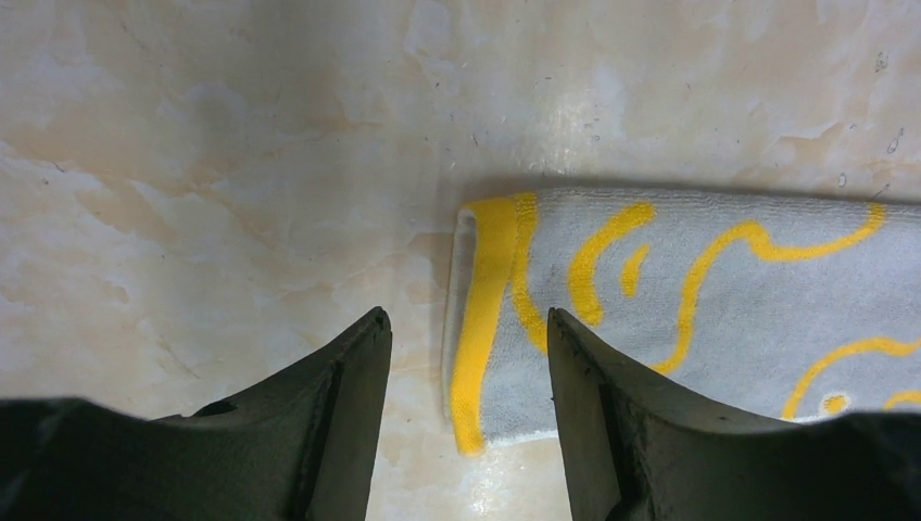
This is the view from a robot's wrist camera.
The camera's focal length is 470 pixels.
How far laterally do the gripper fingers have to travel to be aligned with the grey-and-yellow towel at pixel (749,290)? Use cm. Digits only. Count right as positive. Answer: 12
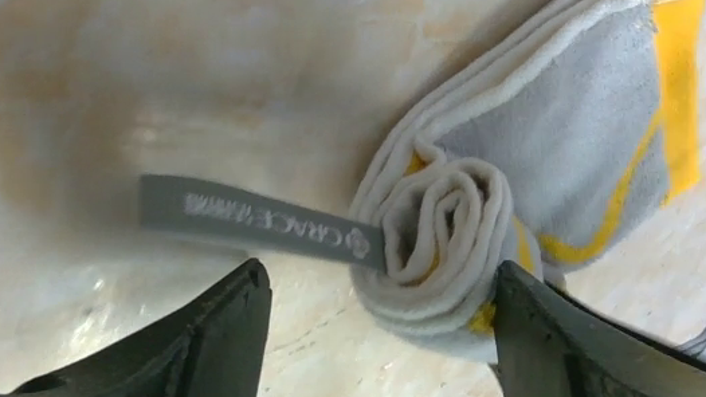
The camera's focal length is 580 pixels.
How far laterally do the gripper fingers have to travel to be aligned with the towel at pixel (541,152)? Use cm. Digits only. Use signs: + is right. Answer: 5
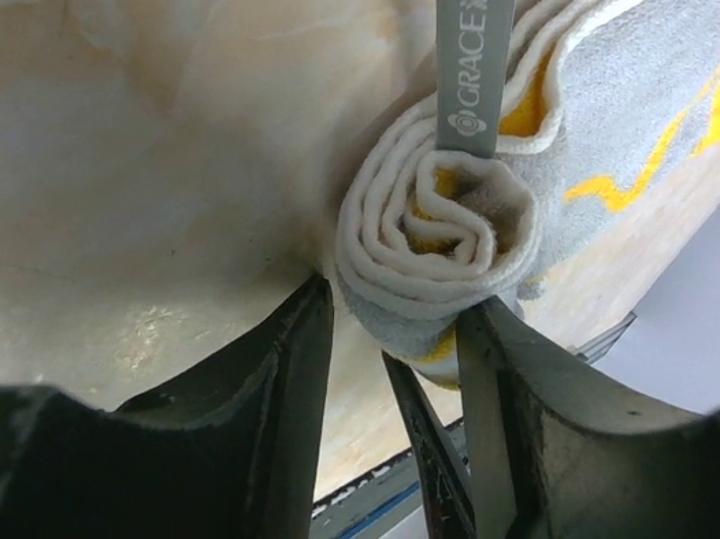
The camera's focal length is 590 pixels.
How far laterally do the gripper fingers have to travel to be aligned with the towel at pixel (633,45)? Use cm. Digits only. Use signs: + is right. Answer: 7
